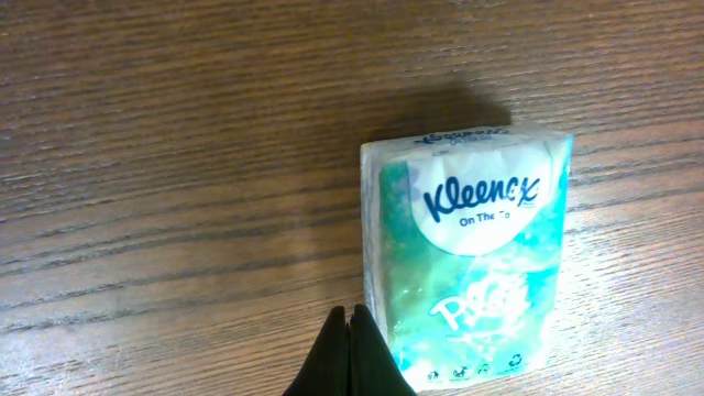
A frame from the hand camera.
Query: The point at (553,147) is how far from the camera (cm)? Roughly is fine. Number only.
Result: 9
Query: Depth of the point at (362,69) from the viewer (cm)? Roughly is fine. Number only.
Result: 10
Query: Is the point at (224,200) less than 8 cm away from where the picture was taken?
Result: No
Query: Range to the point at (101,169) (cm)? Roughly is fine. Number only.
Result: 9
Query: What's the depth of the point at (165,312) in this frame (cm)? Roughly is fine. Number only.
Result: 11
